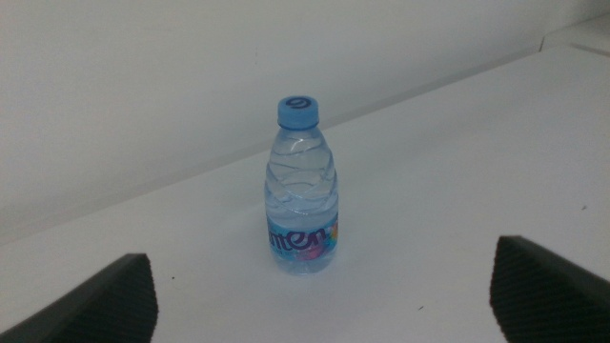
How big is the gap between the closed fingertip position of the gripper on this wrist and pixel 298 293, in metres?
0.277

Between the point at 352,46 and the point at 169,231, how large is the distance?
36.9 cm

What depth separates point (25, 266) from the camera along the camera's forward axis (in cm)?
42.0

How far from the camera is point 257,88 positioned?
576 millimetres

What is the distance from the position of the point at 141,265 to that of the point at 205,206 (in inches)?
15.04

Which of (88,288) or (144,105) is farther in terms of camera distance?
(144,105)

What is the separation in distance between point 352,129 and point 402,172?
0.385ft

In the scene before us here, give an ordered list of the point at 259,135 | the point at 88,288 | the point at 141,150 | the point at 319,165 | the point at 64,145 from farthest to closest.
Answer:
the point at 259,135, the point at 141,150, the point at 64,145, the point at 319,165, the point at 88,288

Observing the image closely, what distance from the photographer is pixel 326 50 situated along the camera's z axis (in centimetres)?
61.1

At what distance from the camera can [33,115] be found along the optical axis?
17.15 inches

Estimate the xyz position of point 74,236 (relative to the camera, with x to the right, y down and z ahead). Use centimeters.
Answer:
(-24.5, 6.6, 45.2)

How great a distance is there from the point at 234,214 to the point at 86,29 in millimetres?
237

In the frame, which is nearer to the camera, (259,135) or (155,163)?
(155,163)

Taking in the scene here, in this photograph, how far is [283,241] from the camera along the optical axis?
37.4 cm

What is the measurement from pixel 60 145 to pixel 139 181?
10.2 cm

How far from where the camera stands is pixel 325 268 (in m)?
0.405

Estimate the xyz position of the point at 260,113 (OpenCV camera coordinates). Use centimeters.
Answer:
(-6.8, -8.3, 59.9)

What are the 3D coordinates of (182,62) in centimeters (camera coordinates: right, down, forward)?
(-14.7, -12.8, 50.1)

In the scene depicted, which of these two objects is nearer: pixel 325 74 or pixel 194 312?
pixel 194 312

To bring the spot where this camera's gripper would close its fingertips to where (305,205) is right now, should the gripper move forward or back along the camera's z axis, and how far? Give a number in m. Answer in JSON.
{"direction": "forward", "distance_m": 0.235}

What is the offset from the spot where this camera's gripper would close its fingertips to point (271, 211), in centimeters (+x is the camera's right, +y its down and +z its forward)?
(-3.6, 0.4, 24.8)

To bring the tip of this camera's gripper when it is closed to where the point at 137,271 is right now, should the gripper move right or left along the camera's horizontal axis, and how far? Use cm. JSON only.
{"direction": "left", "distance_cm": 4.7}

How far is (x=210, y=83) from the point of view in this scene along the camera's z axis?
21.02 inches

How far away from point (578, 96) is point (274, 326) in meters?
0.554

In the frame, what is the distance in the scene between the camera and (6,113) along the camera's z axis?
0.420 metres

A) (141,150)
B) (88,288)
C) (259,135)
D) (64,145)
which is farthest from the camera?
(259,135)

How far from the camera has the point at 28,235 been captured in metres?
0.487
